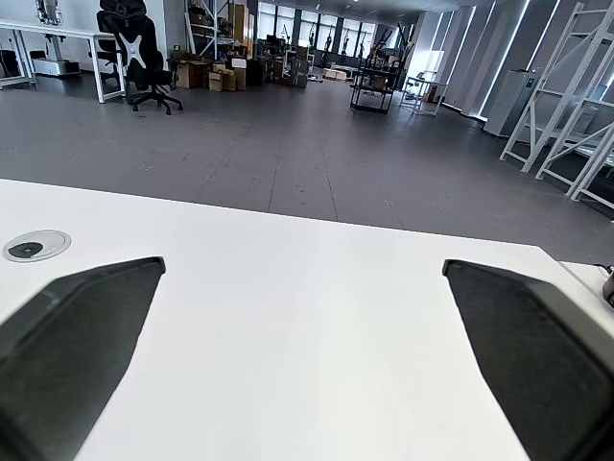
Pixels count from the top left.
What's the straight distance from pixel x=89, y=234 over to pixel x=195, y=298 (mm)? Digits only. 166
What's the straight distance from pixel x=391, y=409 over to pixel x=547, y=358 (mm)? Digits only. 201
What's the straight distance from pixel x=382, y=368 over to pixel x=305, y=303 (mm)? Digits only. 96
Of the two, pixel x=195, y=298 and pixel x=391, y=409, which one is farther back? pixel x=195, y=298
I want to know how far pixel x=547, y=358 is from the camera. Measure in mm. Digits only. 57
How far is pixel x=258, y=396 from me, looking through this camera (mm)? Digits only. 220
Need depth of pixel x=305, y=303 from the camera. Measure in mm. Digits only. 305
